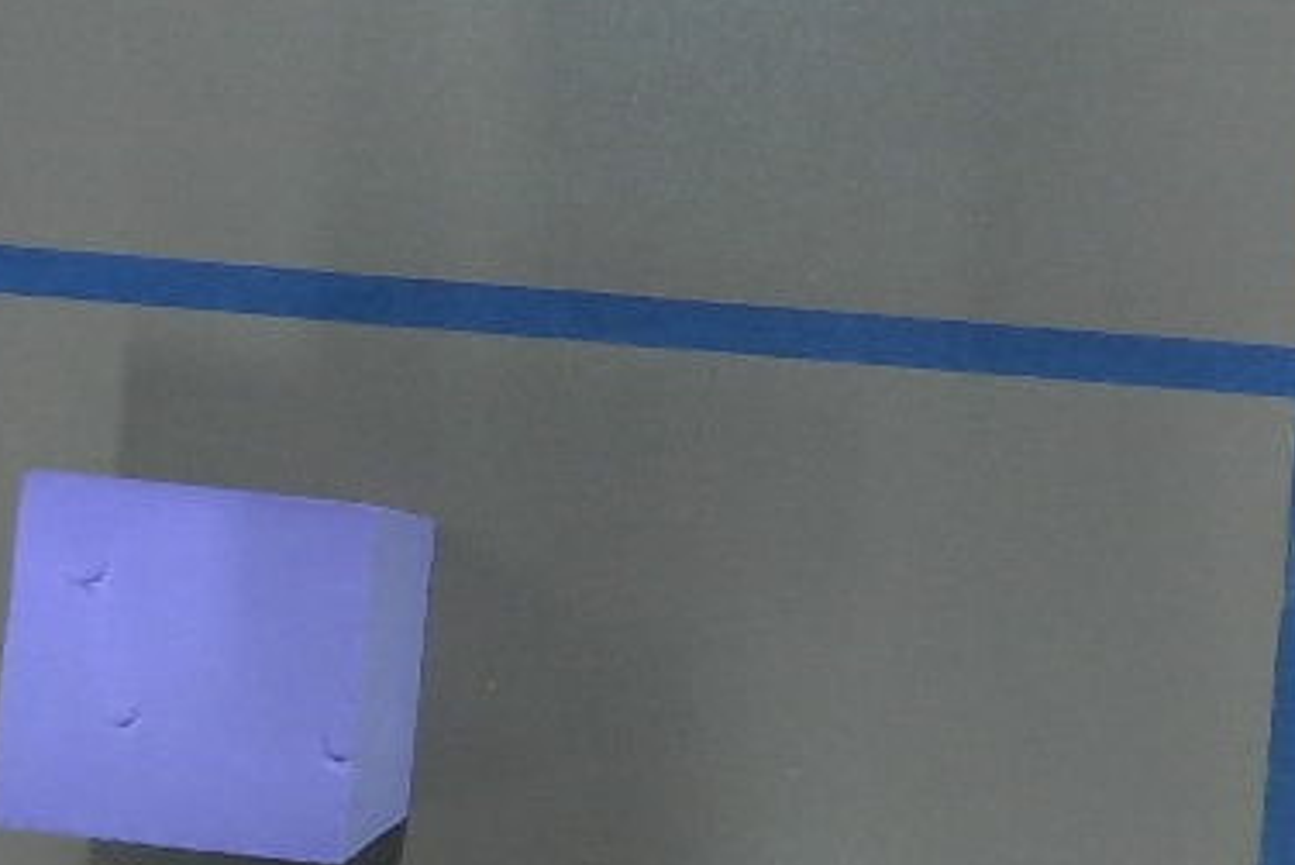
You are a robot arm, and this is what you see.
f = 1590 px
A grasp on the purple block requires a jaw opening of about 0.074 metres.
